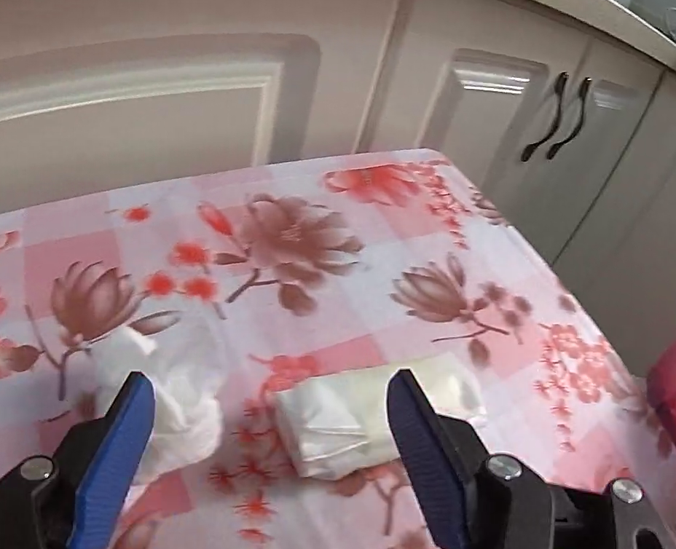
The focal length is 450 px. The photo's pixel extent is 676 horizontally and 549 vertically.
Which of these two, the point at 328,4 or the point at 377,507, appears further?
the point at 328,4

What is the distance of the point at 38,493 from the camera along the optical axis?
6.0 cm

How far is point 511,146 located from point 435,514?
1.653ft

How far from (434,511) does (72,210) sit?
0.26 metres

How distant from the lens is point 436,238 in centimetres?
30.8

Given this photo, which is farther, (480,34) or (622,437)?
(480,34)

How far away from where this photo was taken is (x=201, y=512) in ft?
0.51

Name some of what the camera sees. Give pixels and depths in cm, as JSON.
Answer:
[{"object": "crumpled white tissue", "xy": [179, 408], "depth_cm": 14.7}, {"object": "floral tablecloth", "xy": [309, 270], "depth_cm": 25.9}, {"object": "folded white packet", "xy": [368, 415], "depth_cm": 17.9}]

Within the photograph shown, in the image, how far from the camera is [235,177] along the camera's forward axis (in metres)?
0.30

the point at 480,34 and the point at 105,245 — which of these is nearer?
the point at 105,245

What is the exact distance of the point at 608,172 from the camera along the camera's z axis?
71.7cm

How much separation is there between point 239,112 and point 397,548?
0.936ft

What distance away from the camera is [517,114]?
463 mm

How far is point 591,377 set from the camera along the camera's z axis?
259 mm

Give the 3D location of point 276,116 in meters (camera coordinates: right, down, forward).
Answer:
(-0.044, -0.118, 0.320)

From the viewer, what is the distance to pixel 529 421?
0.740 ft

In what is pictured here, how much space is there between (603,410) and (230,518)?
230 millimetres

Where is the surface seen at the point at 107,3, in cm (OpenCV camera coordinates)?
(-12.3, -15.3, 19.3)
